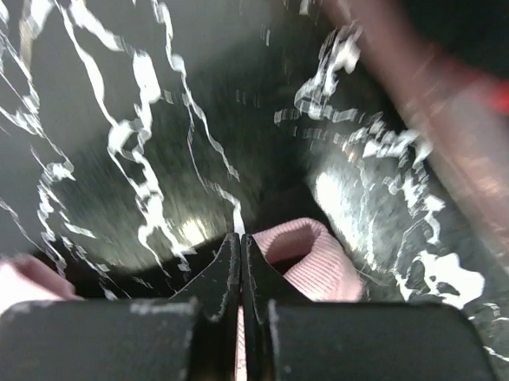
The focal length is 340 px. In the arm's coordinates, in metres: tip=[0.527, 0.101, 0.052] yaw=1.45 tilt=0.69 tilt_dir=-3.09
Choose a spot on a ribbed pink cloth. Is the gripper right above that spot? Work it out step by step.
Ribbed pink cloth: at (324, 275)
Spot straight below the gripper: (251, 222)
Gap right in the image ≈ 0.037 m
Gap up in the image ≈ -0.017 m
Image right, in the arm's axes = (cos(yaw), sin(yaw)) = (cos(1.45), sin(1.45)) = (0.121, 0.993)
Image up, in the arm's axes = (-sin(yaw), cos(yaw)) = (-0.993, 0.121)
Move = gap right × image right + gap up × image up = 0.037 × (0.121, 0.993) + (-0.017) × (-0.993, 0.121) = (0.021, 0.035) m
New position = tip + move = (0.527, 0.101) + (0.021, 0.035) = (0.548, 0.136) m
Distance to move = √(0.021² + 0.035²) = 0.041 m
Lined up (within 0.02 m)? 0.041 ≥ 0.02, so no
